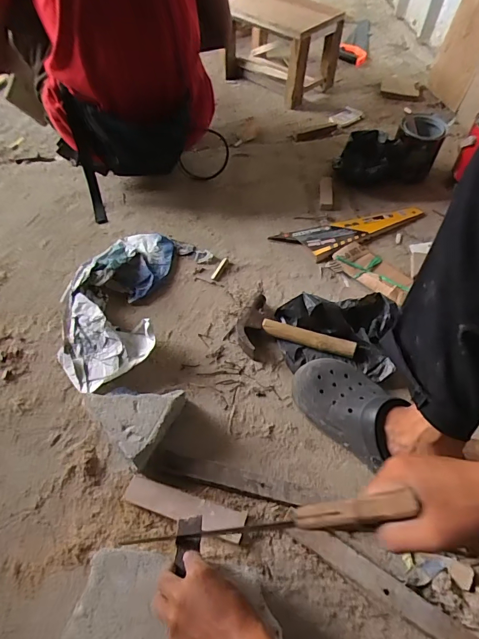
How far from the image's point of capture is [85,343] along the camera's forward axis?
0.729m

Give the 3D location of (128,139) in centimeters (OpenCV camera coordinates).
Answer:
(-22.8, -37.0, 83.3)

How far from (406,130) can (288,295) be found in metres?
0.497

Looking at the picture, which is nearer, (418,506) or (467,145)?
(418,506)

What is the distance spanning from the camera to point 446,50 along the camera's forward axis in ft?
4.222

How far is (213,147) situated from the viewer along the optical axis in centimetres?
111.2

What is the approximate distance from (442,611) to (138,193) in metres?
0.937

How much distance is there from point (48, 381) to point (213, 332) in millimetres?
298

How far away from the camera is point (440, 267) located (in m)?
0.507

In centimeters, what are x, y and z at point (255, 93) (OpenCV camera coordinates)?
(5.4, -74.6, 133.4)

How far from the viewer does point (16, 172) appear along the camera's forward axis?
102.8 centimetres

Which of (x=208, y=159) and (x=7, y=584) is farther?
(x=208, y=159)

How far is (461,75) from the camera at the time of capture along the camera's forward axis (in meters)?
1.281

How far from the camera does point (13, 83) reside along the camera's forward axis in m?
1.001

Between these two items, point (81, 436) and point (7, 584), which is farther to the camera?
point (81, 436)

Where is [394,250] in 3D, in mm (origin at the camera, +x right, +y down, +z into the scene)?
(340, -153, 890)

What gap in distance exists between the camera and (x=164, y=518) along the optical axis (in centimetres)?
57.7

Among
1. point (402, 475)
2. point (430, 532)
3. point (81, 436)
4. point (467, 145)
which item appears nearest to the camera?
point (430, 532)

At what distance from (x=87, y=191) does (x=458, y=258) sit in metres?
0.836

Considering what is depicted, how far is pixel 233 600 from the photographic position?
391 mm

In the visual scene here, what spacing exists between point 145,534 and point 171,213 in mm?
651

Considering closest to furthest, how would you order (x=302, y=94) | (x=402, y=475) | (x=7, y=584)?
(x=402, y=475) → (x=7, y=584) → (x=302, y=94)

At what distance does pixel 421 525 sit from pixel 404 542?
19mm
